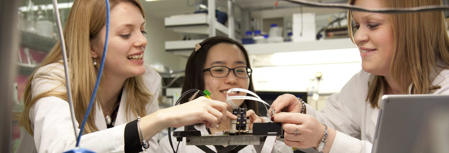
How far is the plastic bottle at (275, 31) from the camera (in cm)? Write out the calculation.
Opposite edges: (275, 23), (275, 42)
Physical span: about 18.6 cm
Apparent span = 42 - 23 = 19 px
Focal length: about 310 px
Depth = focal length * physical span / apparent span = 310 * 18.6 / 19 = 303.5 cm
